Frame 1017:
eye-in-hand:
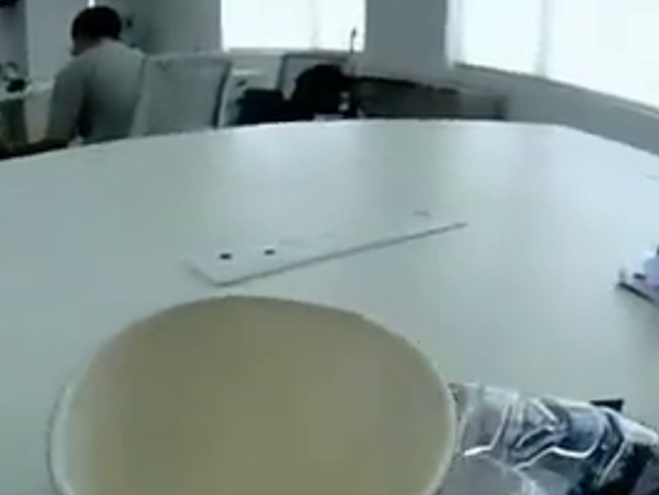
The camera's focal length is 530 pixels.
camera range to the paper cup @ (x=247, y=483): 11.4 cm.
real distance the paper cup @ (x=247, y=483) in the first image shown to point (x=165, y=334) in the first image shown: 4.2 cm.
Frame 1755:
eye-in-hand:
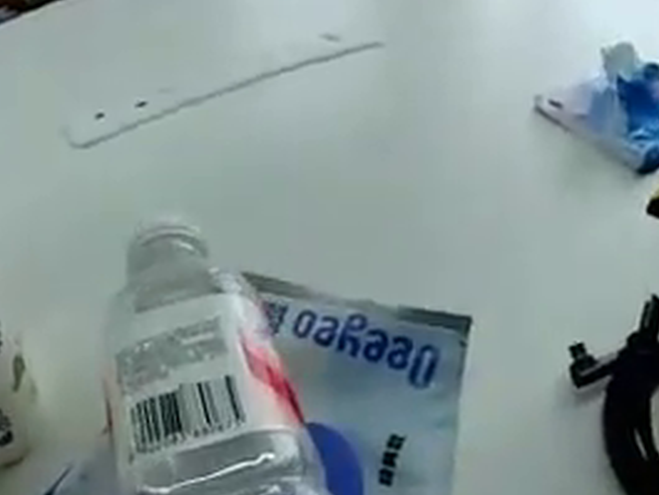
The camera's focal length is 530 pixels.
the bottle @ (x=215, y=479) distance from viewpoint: 10.3 cm.
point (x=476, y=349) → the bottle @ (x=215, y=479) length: 14.2 cm.
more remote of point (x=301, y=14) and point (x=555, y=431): Point (x=301, y=14).
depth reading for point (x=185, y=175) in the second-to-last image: 62.6 cm.
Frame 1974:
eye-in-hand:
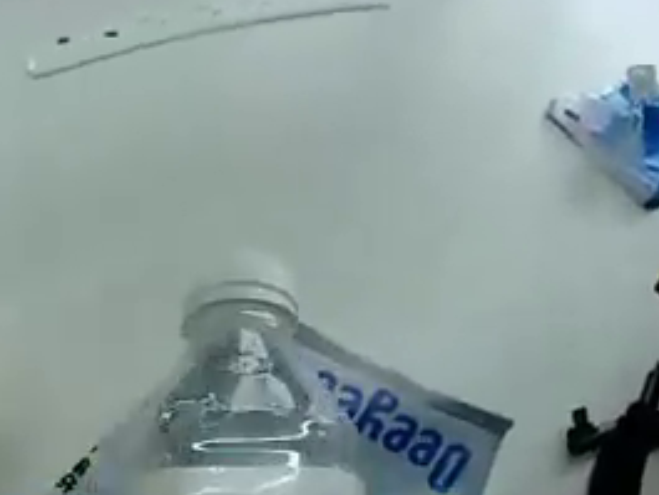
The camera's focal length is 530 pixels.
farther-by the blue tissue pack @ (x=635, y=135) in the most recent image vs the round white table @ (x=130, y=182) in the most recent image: 7.0 cm.
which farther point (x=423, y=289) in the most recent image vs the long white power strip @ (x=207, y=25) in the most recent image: The long white power strip @ (x=207, y=25) in the most recent image.
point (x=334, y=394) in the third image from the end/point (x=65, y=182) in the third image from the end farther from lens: Point (x=65, y=182) in the third image from the end.
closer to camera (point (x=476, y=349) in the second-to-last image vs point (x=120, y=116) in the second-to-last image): Point (x=476, y=349) in the second-to-last image.
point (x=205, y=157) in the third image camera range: 24.7 cm.
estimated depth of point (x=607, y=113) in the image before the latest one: 32.7 cm.
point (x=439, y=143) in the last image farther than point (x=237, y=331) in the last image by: 17.0 cm.
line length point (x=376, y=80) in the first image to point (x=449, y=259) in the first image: 250.2 cm.
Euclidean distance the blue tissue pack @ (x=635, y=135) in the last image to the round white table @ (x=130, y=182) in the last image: 30.3 cm.
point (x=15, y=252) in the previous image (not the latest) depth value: 26.5 cm.
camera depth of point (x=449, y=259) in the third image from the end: 42.6 cm.
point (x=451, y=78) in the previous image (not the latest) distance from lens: 41.3 cm.
